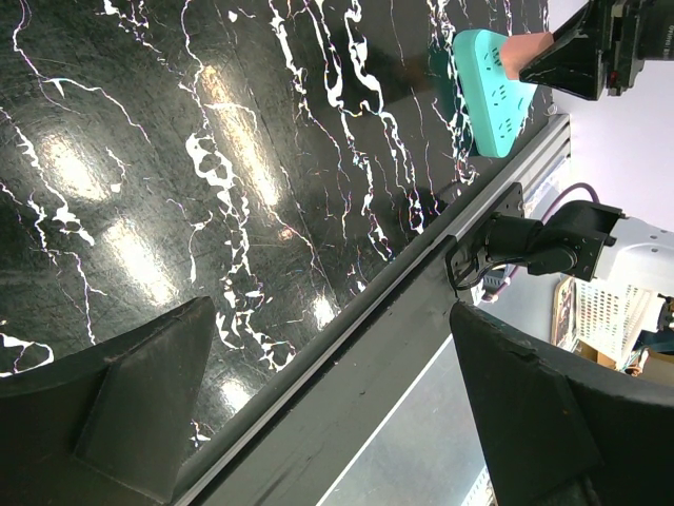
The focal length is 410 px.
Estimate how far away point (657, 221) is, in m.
0.71
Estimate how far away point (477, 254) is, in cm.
53.5
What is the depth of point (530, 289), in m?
0.72
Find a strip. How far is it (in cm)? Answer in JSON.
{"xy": [486, 94], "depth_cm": 45.1}
